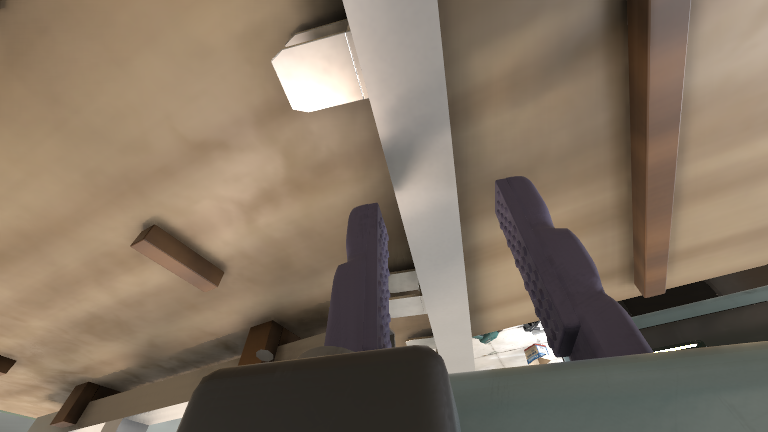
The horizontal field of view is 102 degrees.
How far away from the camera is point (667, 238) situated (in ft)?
0.55

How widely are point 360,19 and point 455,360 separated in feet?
0.76

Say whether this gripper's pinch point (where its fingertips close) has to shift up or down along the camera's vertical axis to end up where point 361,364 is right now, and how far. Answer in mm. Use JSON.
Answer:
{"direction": "down", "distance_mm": 16}

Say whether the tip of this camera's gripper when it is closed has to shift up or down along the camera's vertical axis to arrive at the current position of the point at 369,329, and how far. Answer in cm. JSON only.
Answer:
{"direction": "down", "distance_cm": 2.7}

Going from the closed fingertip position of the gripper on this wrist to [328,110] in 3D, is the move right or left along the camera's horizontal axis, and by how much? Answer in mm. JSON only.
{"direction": "left", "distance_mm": 23}

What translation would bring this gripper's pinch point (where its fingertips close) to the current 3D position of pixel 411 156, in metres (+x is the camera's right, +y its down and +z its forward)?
(0.010, -0.023, -0.001)

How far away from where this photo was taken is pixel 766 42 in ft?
0.38

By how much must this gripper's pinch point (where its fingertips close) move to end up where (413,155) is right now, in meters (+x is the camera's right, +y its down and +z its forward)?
(0.011, -0.023, -0.001)

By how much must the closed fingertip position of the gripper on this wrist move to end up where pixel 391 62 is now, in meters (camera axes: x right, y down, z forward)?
(0.002, -0.047, -0.023)

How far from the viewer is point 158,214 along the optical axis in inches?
6.70

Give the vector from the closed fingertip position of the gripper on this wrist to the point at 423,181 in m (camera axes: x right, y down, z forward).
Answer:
(0.016, -0.014, 0.007)

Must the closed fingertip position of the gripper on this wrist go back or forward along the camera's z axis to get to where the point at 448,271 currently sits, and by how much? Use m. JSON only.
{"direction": "forward", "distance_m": 0.046}

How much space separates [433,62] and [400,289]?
150 mm

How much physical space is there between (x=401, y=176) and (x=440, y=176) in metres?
0.01

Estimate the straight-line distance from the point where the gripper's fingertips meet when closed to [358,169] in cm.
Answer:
4.2

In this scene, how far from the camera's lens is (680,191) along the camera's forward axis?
0.529 ft

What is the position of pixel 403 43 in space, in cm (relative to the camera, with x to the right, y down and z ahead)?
(0.6, -5.1, 9.2)

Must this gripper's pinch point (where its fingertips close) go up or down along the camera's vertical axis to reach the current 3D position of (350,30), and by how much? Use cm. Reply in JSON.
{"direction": "up", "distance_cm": 5.5}

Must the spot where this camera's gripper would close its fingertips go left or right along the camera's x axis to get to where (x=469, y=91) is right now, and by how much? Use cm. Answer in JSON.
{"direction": "right", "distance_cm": 3.4}

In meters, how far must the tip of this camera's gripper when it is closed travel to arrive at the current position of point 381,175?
0.04
